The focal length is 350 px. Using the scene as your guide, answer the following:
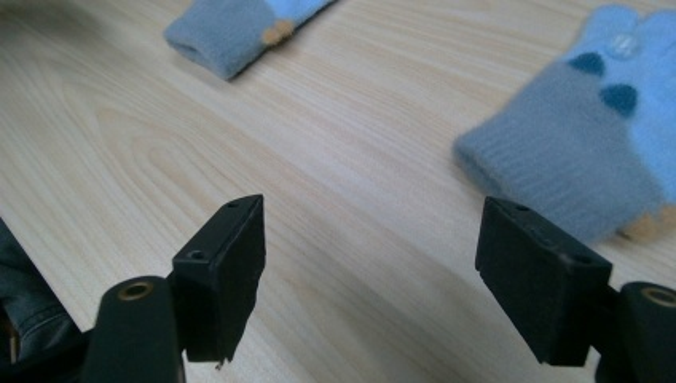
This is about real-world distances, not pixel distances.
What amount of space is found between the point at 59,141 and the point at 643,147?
10.60 inches

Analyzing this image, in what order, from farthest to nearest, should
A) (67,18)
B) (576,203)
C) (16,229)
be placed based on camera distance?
(67,18) → (16,229) → (576,203)

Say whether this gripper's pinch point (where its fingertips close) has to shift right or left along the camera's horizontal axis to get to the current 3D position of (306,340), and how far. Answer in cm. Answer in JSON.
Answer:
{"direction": "left", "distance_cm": 2.0}

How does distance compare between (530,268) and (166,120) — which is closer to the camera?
(530,268)

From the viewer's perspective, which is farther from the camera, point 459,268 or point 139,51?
point 139,51

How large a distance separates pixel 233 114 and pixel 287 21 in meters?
0.06

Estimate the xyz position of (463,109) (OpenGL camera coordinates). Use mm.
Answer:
(56, 37, -154)

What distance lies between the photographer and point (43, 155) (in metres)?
0.19

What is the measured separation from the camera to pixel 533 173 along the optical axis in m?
0.12

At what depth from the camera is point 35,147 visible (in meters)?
0.19

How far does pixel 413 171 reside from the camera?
0.14 meters

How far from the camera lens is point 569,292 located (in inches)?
2.50

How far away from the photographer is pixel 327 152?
0.514ft

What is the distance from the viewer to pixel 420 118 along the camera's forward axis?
15.6 centimetres

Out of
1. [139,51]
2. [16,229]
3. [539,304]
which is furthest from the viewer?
[139,51]

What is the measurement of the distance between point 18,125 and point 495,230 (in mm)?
259

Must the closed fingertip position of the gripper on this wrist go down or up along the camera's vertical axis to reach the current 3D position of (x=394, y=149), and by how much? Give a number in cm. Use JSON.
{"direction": "up", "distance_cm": 2.5}

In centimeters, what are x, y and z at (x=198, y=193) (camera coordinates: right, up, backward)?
(-6.4, -0.1, -15.8)

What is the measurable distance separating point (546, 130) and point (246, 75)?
0.480ft

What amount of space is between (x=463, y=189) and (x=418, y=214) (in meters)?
0.02

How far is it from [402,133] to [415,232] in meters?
0.05

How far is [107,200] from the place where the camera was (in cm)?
16.6

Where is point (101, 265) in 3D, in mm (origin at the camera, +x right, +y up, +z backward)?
(-103, -32, -150)

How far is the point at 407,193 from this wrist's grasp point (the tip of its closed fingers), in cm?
3.5

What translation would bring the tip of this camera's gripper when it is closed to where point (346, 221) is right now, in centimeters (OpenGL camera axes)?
(-0.5, -0.5, -2.8)

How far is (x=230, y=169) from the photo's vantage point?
162 millimetres

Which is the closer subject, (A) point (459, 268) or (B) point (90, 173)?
(A) point (459, 268)
